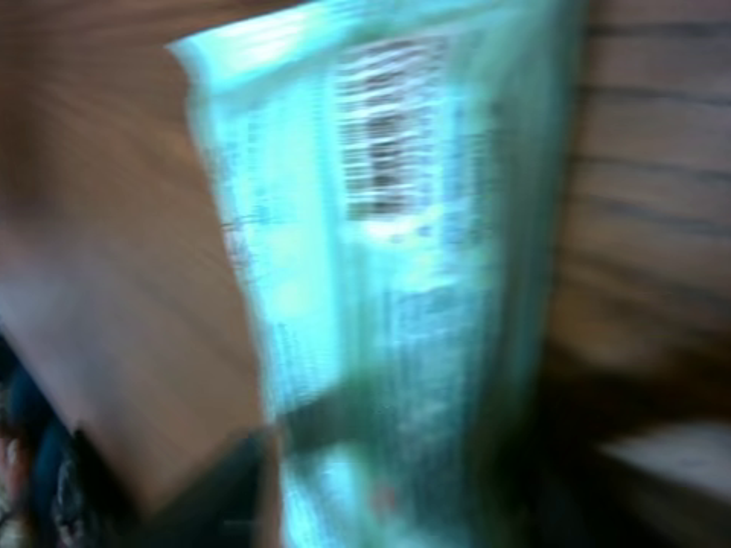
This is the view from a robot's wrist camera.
What's the vertical direction in the image for the gripper to approach the teal packet?
[1] down
[2] up
Answer:
2
Is the straight-line separation between the barcode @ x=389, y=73 and the gripper's fingertips more than 1.8 inches?
[1] No
[2] Yes
Answer:
2
